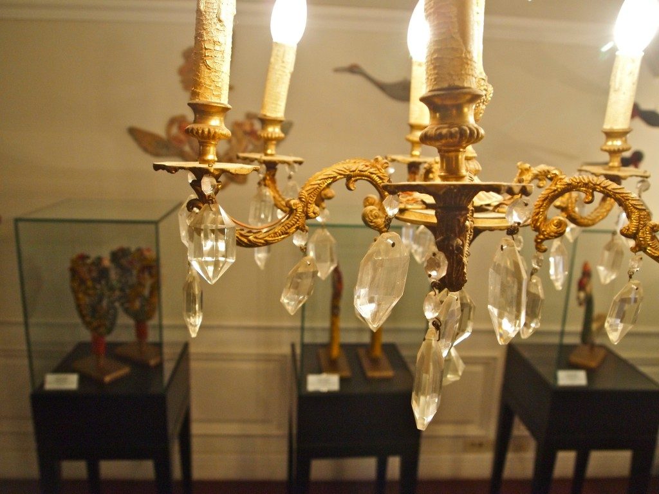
How far into the scene is the cream candle cover at (278,80), counting from the camera?
[A] 3.29 m
[B] 0.69 m
[C] 1.96 m
[D] 1.17 m

B

If I'm looking through this camera, how far away is the crystal pendant at (507,291)?
[A] 1.00 m
[B] 0.55 m
[C] 1.84 m
[D] 0.30 m

B

Give me the difference in range between the spot at (309,207) and the spot at (461,85), the first being farther.
[A] 0.07 m
[B] 0.16 m
[C] 0.25 m
[D] 0.10 m

D

